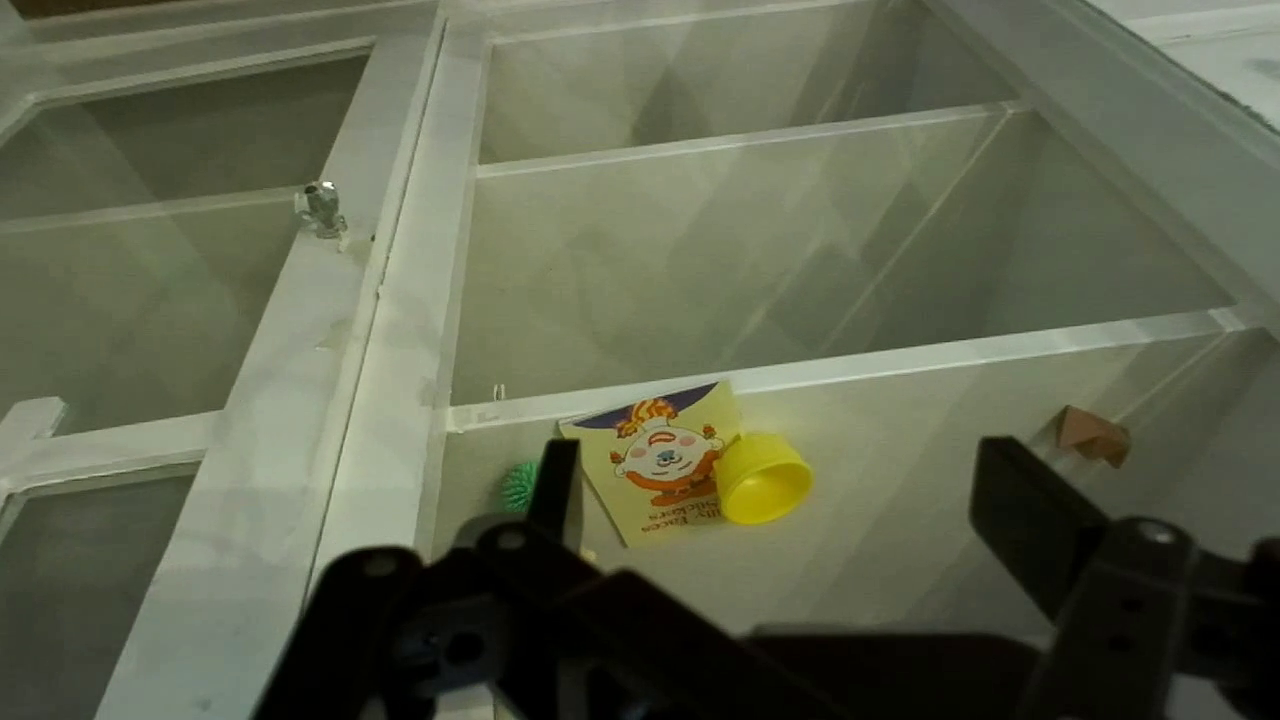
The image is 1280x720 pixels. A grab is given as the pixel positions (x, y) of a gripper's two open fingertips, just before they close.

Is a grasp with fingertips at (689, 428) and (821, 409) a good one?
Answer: No

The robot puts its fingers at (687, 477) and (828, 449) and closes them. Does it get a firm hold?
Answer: Yes

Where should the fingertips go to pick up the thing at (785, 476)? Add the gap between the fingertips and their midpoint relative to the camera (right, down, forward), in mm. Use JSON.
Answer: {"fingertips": [[697, 477], [820, 446]], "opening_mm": 79, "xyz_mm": [71, 61, 460]}

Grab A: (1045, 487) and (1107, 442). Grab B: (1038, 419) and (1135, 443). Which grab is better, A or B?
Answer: B

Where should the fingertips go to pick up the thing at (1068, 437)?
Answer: [[1062, 451], [1118, 411]]

